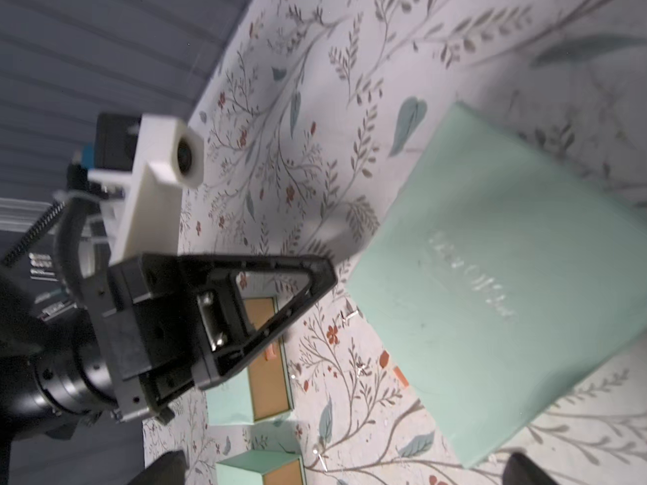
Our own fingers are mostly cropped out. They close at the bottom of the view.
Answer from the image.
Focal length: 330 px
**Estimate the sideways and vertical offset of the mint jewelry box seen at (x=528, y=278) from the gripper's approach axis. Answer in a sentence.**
The in-plane displacement from the gripper axis to the mint jewelry box seen at (x=528, y=278) amounts to 54 millimeters right and 44 millimeters up.

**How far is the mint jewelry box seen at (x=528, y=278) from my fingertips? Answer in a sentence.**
Measured from the fingertips, the mint jewelry box seen at (x=528, y=278) is 76 millimeters away.

